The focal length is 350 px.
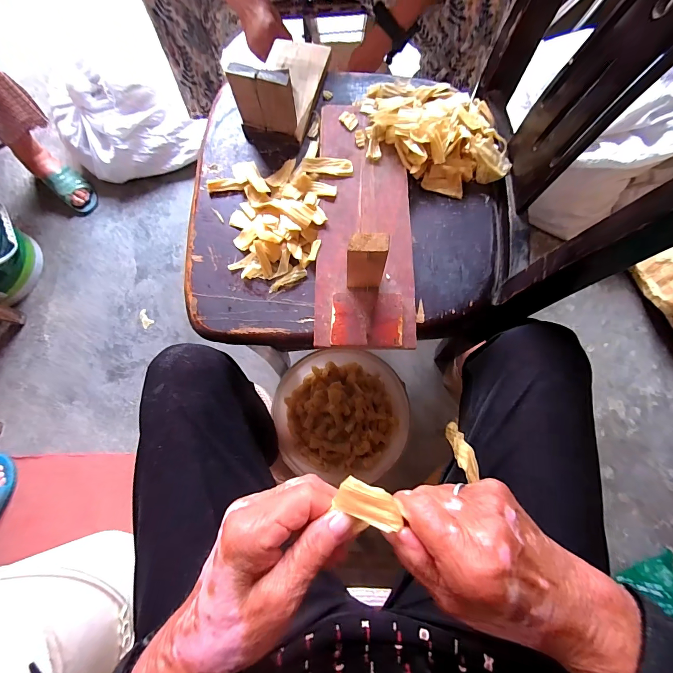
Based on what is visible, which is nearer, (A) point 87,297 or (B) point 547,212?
(B) point 547,212

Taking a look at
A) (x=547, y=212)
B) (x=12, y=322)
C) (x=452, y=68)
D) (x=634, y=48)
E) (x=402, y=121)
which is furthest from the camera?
(x=12, y=322)

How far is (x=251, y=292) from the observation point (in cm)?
43.9

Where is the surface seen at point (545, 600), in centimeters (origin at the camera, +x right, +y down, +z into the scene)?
(11.1, 14.0, 18.5)

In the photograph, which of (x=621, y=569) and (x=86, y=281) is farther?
(x=86, y=281)

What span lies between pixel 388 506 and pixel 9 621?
561 millimetres

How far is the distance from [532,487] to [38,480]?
0.990 meters

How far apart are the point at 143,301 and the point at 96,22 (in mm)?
1519

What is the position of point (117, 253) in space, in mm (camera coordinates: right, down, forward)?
(-581, -219, 922)

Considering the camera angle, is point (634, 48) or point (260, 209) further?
point (260, 209)

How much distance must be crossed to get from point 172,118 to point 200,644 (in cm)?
110.2

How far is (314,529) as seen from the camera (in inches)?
8.07

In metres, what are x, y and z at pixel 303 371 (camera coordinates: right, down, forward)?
(-0.067, 0.073, 0.712)

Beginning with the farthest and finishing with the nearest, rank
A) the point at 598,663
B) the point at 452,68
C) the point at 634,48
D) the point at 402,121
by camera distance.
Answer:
the point at 452,68, the point at 402,121, the point at 634,48, the point at 598,663

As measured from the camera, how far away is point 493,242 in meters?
0.443

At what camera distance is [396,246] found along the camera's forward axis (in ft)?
1.413

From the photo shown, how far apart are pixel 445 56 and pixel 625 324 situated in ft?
2.334

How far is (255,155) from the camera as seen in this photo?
0.492 metres

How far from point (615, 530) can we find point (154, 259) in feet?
4.072

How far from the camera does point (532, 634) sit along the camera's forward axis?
0.184m

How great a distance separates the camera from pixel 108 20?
5.057 feet

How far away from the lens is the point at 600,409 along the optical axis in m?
0.776

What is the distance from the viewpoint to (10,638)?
421 mm
